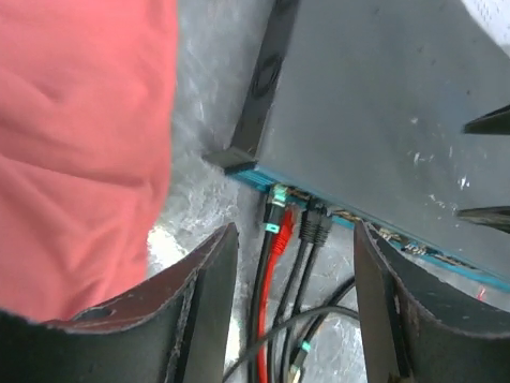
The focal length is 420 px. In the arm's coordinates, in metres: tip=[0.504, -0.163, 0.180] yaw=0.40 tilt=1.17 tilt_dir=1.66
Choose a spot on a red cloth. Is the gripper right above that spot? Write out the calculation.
Red cloth: pixel (63, 6)
Where the gripper would land: (156, 246)
Gap right in the image ≈ -0.071 m
Gap up in the image ≈ 0.132 m
Image right, in the arm's axes = (cos(yaw), sin(yaw)) = (cos(0.40), sin(0.40)) = (0.921, 0.389)
Image up, in the arm's axes = (-sin(yaw), cos(yaw)) = (-0.389, 0.921)
Move = gap right × image right + gap up × image up = -0.071 × (0.921, 0.389) + 0.132 × (-0.389, 0.921) = (-0.117, 0.094) m
Target = tip + move = (0.504, -0.163) + (-0.117, 0.094) = (0.387, -0.069) m
Length of the move = √((-0.117)² + 0.094²) = 0.150 m
Lined up (within 0.02 m)? 0.150 ≥ 0.02, so no
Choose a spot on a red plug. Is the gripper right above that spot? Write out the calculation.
Red plug: pixel (280, 242)
Where the gripper would land: (156, 246)
Gap right in the image ≈ 0.095 m
Gap up in the image ≈ 0.004 m
Image right, in the arm's axes = (cos(yaw), sin(yaw)) = (cos(0.40), sin(0.40)) = (0.921, 0.389)
Image up, in the arm's axes = (-sin(yaw), cos(yaw)) = (-0.389, 0.921)
Move = gap right × image right + gap up × image up = 0.095 × (0.921, 0.389) + 0.004 × (-0.389, 0.921) = (0.086, 0.041) m
Target = tip + move = (0.504, -0.163) + (0.086, 0.041) = (0.590, -0.122) m
Length of the move = √(0.086² + 0.041²) = 0.095 m
Lined up (within 0.02 m)? 0.095 ≥ 0.02, so no
